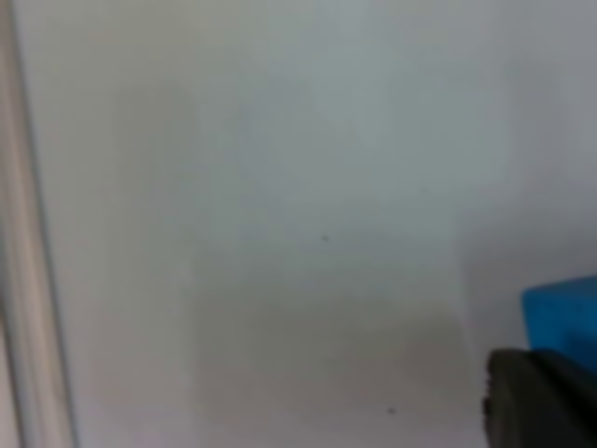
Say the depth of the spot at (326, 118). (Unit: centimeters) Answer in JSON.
{"result_cm": 14.2}

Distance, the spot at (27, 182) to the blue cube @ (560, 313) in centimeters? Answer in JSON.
{"result_cm": 12.4}

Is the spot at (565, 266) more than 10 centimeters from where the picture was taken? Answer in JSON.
{"result": true}

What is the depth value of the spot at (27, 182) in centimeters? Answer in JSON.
{"result_cm": 12.8}

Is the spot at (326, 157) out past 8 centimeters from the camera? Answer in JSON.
{"result": true}

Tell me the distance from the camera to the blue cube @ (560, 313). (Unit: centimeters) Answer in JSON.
{"result_cm": 13.3}

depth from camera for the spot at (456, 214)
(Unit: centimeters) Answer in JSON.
{"result_cm": 14.7}

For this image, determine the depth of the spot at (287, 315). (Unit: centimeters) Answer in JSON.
{"result_cm": 13.7}

